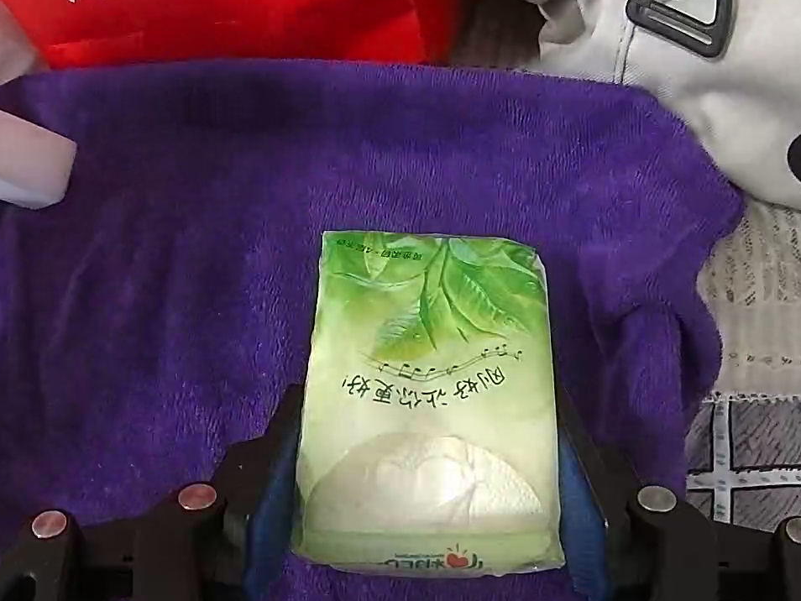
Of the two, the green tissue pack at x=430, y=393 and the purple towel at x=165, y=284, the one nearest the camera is the green tissue pack.
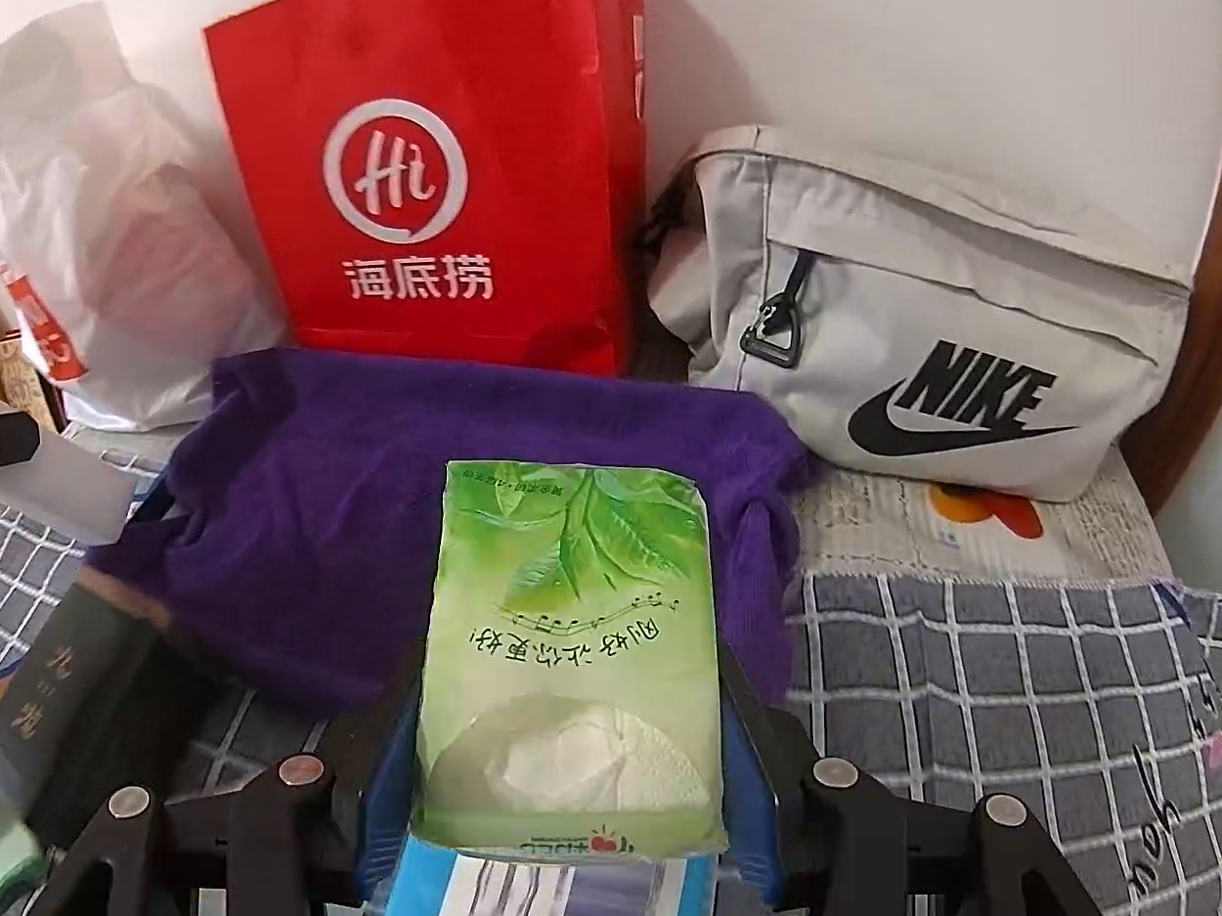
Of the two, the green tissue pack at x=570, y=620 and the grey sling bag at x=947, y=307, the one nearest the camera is the green tissue pack.
